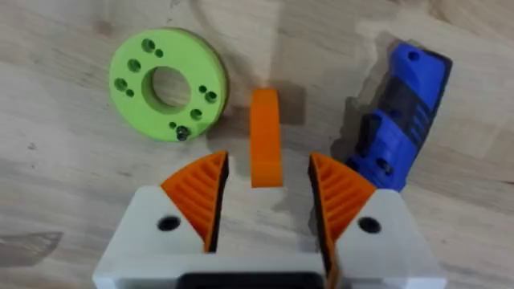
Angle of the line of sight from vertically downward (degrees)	26
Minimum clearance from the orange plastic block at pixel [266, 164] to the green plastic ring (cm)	2
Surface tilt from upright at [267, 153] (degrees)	38
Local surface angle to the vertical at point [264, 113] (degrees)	18
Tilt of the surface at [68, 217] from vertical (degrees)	90
